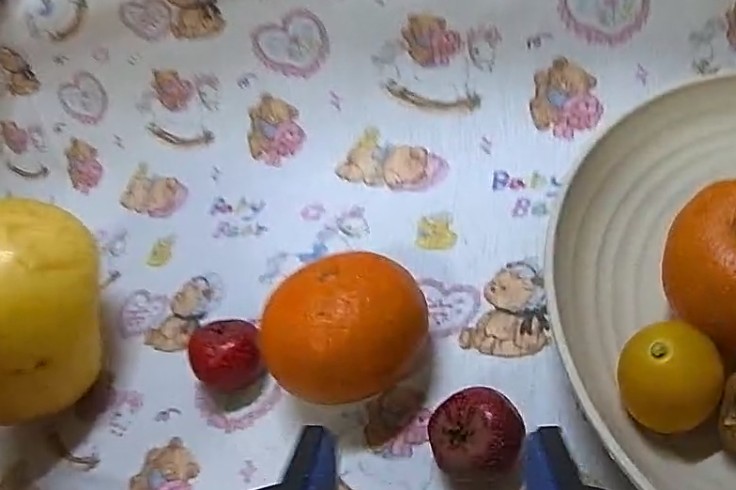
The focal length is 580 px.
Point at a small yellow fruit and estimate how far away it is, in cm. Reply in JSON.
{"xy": [671, 373], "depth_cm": 12.7}
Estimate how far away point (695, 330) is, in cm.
13.2
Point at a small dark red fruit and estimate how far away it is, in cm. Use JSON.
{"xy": [473, 428], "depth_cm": 14.3}
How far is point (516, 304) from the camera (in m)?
0.187
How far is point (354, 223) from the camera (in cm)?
22.8
